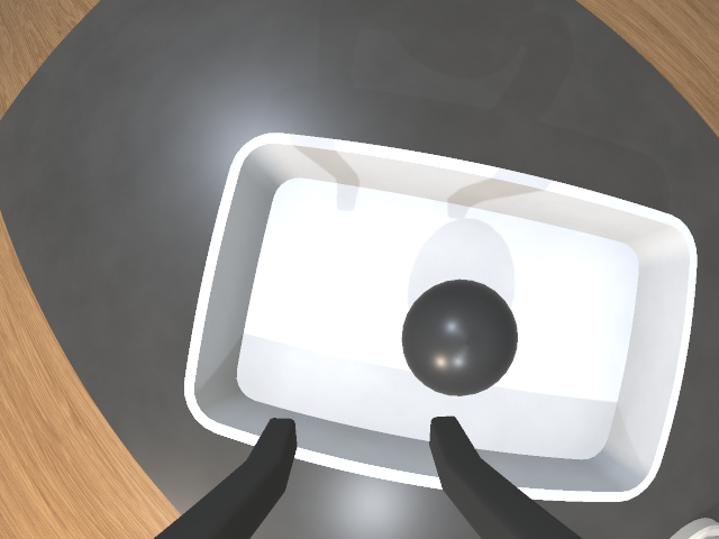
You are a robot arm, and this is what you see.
lens-to-ball at (460, 337) distance ... 0.186 m.
the bin at (406, 229) observed depth ... 0.262 m.
range to the spot at pixel (17, 330) ... 1.275 m.
the spot at pixel (589, 371) distance from lens ... 0.237 m.
depth reading for the spot at pixel (342, 12) ... 0.291 m.
the spot at pixel (640, 233) distance from viewpoint ... 0.213 m.
Euclidean distance the ball at (460, 337) to the bin at (406, 229) ... 0.098 m.
